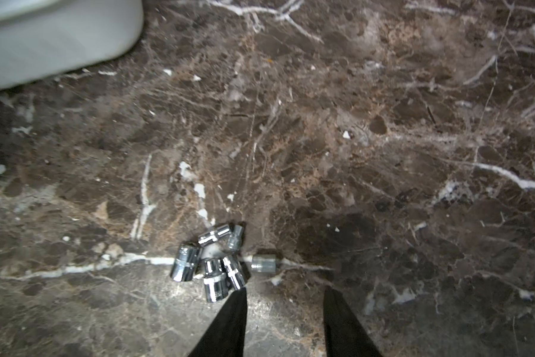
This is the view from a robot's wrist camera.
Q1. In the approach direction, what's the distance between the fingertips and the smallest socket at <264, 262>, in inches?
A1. 2.1 inches.

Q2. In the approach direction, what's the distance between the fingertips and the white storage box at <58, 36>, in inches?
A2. 4.7 inches.

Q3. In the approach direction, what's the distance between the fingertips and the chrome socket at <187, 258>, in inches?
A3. 2.0 inches.

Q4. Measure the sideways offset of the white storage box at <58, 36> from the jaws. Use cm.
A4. Left by 17.2 centimetres.

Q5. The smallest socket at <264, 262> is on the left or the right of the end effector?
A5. Left.

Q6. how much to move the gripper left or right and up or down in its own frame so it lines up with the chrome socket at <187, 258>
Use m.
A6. Left by 0.074 metres, then down by 0.030 metres.

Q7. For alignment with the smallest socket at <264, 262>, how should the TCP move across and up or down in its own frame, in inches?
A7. Left by 0.6 inches, then down by 1.4 inches.

